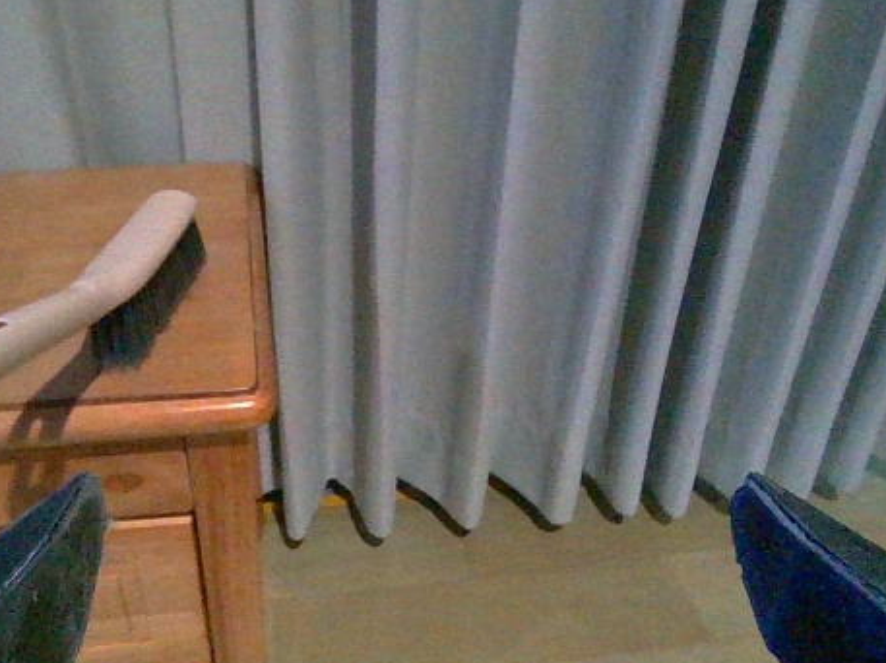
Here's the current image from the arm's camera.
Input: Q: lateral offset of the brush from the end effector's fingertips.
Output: About 5.3 inches left, I think.
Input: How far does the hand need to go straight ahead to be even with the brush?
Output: Approx. 12.1 inches.
